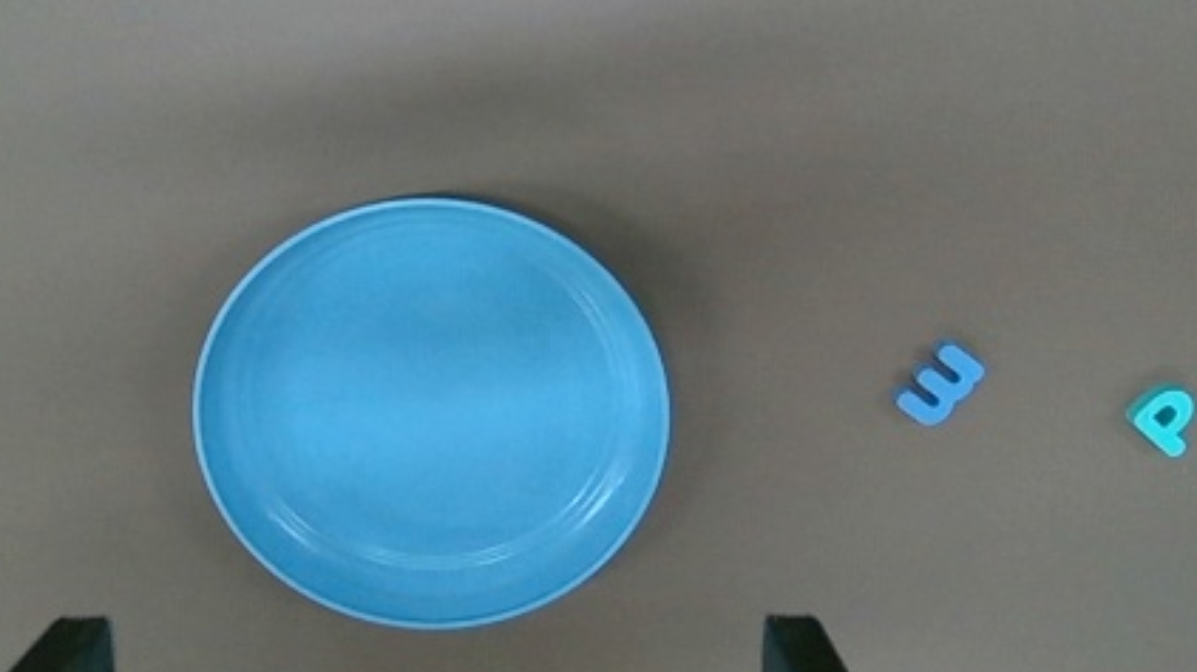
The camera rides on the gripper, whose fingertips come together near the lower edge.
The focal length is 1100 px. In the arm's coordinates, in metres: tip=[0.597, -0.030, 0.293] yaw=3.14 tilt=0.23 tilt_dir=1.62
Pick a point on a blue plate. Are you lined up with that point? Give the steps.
Blue plate: pixel (429, 389)
Where the gripper would land: (475, 149)
Gap right in the picture ~ -0.022 m
Gap up in the picture ~ -0.104 m
Picture right, in the arm's axes = (cos(yaw), sin(yaw)) = (cos(3.14), sin(3.14)) = (-1.000, 0.002)
Picture up, in the arm's axes = (-sin(yaw), cos(yaw)) = (-0.002, -1.000)
Move = gap right * picture right + gap up * picture up = -0.022 * (-1.000, 0.002) + (-0.104) * (-0.002, -1.000) = (0.022, 0.104) m
Goal = tip + move = (0.597, -0.030) + (0.022, 0.104) = (0.619, 0.074) m
Length of the move = sqrt(0.022**2 + 0.104**2) = 0.106 m
Lined up (within 0.02 m)? 0.106 >= 0.02, so no
